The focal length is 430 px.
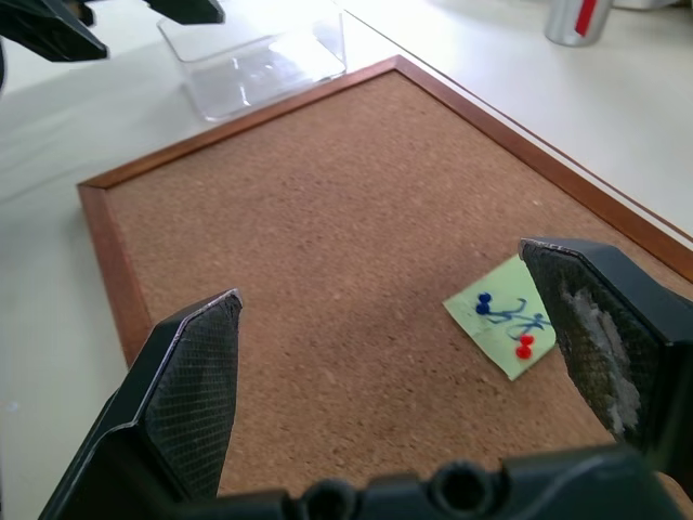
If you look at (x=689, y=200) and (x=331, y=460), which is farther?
(x=689, y=200)

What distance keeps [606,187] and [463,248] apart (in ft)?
0.43

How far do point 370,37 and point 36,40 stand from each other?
332mm

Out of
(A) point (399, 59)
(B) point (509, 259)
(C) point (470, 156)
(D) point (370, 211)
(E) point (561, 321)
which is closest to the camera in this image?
(E) point (561, 321)

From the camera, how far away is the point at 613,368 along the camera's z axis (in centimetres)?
6.8

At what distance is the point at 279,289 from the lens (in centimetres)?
24.8

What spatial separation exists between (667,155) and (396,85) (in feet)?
0.73

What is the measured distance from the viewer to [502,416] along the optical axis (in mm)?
200

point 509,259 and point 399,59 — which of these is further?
point 399,59

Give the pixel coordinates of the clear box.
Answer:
(255, 66)

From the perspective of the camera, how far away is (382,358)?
0.722ft

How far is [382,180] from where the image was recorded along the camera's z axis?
30.1 cm

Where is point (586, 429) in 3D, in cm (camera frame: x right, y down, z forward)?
(11.4, 7.9, 19.6)

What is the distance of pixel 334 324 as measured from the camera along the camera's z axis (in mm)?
233

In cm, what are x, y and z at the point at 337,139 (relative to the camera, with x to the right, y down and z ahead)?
(-0.4, -9.4, 33.2)

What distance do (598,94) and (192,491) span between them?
0.44m

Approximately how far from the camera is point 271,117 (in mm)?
350

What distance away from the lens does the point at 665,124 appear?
0.35 metres
